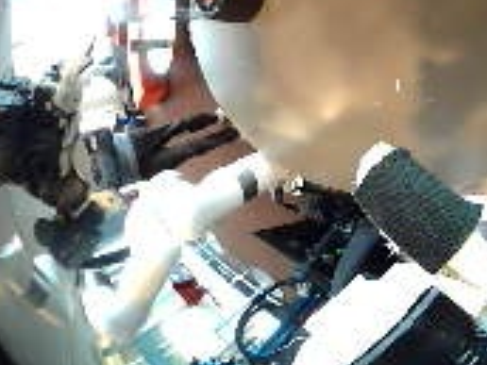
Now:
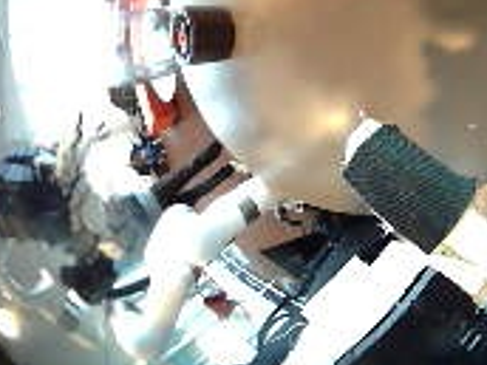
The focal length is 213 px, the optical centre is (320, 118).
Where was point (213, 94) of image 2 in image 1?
[227, 57]
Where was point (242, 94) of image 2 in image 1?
[258, 61]
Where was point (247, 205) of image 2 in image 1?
[247, 179]
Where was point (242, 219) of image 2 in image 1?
[239, 195]
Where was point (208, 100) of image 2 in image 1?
[219, 63]
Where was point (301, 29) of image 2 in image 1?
[338, 0]
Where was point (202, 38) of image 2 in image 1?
out of view
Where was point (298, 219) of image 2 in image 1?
[294, 202]
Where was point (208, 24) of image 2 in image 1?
out of view
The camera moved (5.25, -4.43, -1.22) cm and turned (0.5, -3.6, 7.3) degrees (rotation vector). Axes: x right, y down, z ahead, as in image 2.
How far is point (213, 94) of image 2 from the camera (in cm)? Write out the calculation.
Match in image 1: (227, 57)
Lens distortion: too large to triangulate
Estimated depth ≈ 52.1 cm
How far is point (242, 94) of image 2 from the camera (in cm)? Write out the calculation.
Match in image 1: (258, 61)
Lens distortion: small
With the camera's turn undone = (258, 61) rotated by (-0.5, 3.6, -7.3) degrees = (266, 71)
Parallax in x = 266 − 242 = 24 px
Pixels from centre = 266 − 320 = -54 px
Depth = (focal length × move right − pixels from centre × move ahead) ÷ parallax = (213 × 5.25 − (-54) × (-1.22)) ÷ 24 = (1118.25 − 65.88) ÷ 24 = 1052.37 ÷ 24 = 43.8 cm
